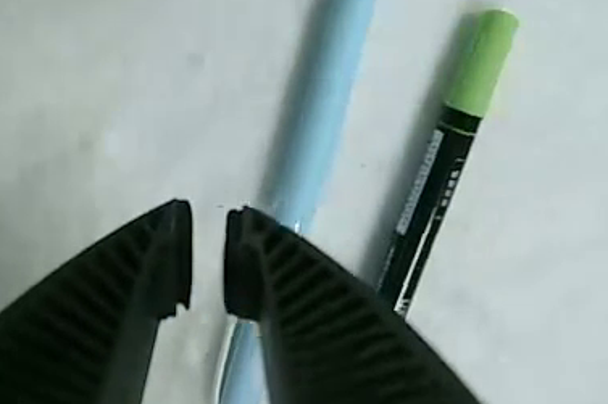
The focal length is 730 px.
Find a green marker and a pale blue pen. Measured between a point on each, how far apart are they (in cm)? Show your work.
Green marker: at (466, 105), depth: about 19.1 cm
Pale blue pen: at (329, 70), depth: about 19.3 cm
Offset in the image plane: about 3.7 cm
Depth offset = 19.3 - 19.1 = 0.2 cm
Straight-line distance = sqrt(offset in the image plane^2 + depth offset^2) = sqrt(3.7^2 + 0.2^2) = 3.7 cm
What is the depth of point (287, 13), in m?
0.192
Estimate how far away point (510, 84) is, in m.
0.192
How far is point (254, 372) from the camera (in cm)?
21.5
